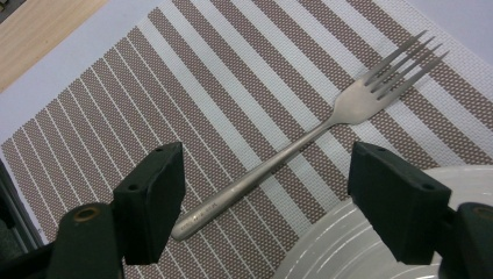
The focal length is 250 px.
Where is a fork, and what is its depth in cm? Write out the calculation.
Position in the image: (376, 90)
Edge pixels: (184, 239), (424, 51)
Size in pixels = √((424 - 184)² + (239 - 51)²) = 305 px
Real size ≈ 19.5 cm
Depth = focal length × real size / size in pixels = 250 × 19.5 / 305 = 16.0 cm
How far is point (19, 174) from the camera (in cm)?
20.0
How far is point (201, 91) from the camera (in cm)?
18.2
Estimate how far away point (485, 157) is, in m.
0.14
